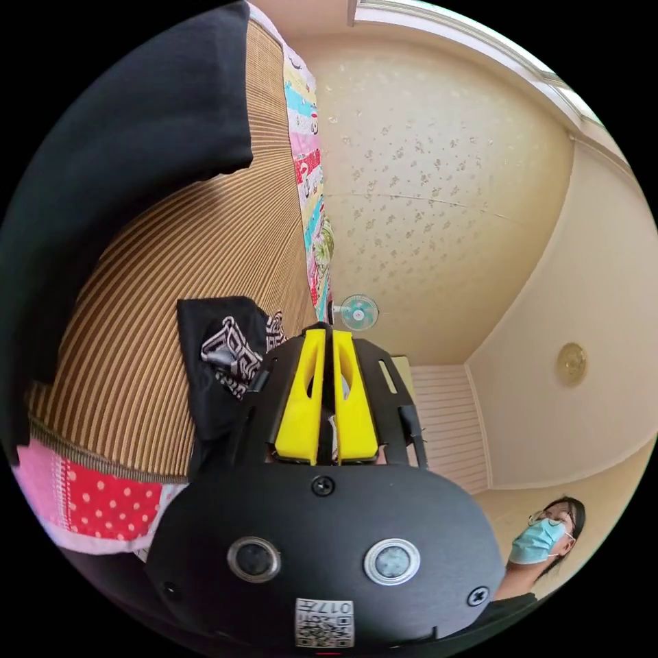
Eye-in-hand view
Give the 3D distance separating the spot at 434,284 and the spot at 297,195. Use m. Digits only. 1.92
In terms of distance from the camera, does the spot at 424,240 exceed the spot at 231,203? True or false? True.
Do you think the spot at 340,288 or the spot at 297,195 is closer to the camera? spot at 297,195
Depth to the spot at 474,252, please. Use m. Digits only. 1.69
